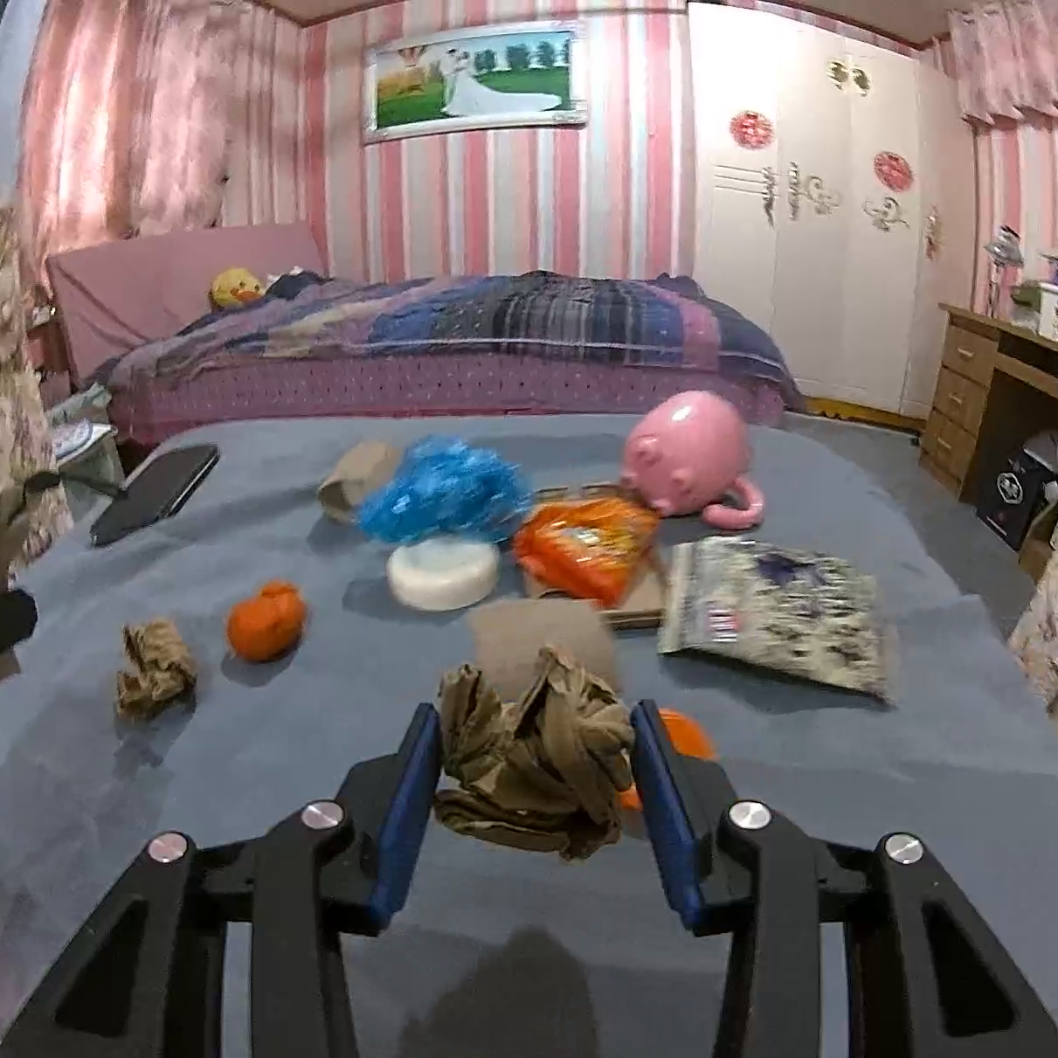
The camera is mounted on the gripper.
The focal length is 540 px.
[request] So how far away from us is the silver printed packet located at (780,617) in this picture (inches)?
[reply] around 9.1in
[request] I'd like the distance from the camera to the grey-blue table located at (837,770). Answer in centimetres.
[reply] around 17.9cm
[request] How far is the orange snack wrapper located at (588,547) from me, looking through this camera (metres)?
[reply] around 0.278m
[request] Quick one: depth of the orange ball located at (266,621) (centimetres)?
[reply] around 23.0cm
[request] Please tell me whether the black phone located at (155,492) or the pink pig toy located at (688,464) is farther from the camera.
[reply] the black phone
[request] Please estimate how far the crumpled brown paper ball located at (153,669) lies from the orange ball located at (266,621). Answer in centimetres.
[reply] around 6.1cm
